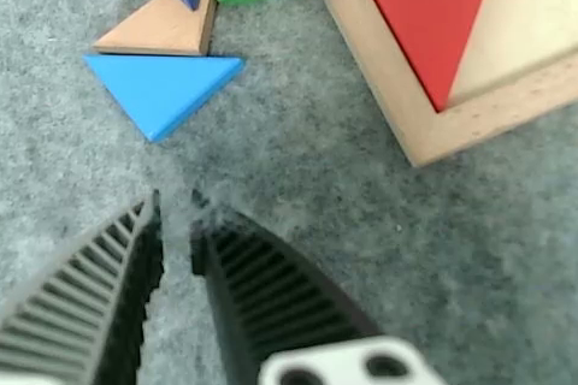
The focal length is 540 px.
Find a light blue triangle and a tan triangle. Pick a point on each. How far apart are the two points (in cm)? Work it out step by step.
Light blue triangle: at (163, 89), depth: about 15.7 cm
Tan triangle: at (167, 23), depth: about 16.1 cm
Gap across the image: about 2.0 cm
Depth gap = 16.1 - 15.7 = 0.4 cm
Total distance = sqrt(gap across the image^2 + depth gap^2) = sqrt(2.0^2 + 0.4^2) = 2.0 cm
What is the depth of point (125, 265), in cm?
10.4
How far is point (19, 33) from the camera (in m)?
0.185
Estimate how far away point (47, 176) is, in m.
0.170
